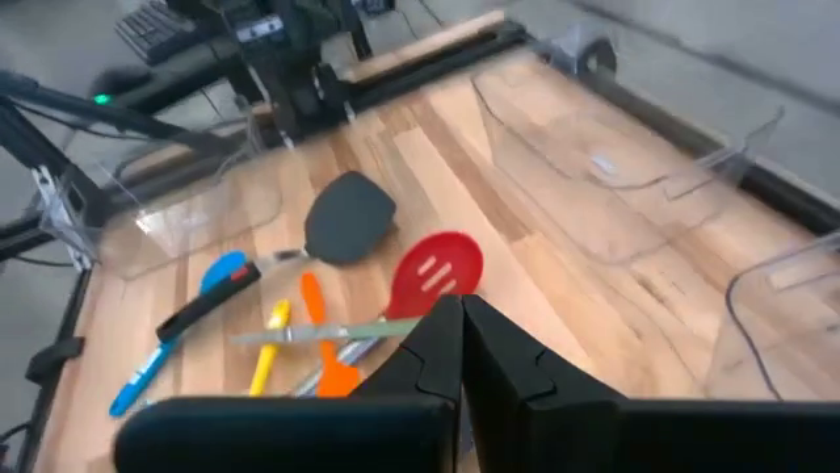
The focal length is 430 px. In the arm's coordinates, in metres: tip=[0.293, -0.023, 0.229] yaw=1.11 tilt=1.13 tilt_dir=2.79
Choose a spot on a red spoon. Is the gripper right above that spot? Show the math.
Red spoon: pixel (440, 268)
Where the gripper would land: below the picture
Error right in the picture ≈ -0.046 m
Error up in the picture ≈ 0.198 m
Picture right, in the arm's axes = (cos(yaw), sin(yaw)) = (cos(1.11), sin(1.11)) = (0.445, 0.896)
Picture up, in the arm's axes = (-sin(yaw), cos(yaw)) = (-0.896, 0.445)
Move = error right × picture right + error up × picture up = -0.046 × (0.445, 0.896) + 0.198 × (-0.896, 0.445) = (-0.198, 0.047) m
Target = tip + move = (0.293, -0.023) + (-0.198, 0.047) = (0.095, 0.024) m
Length of the move = √((-0.198)² + 0.047²) = 0.204 m
Lined up (within 0.02 m)? 0.204 ≥ 0.02, so no
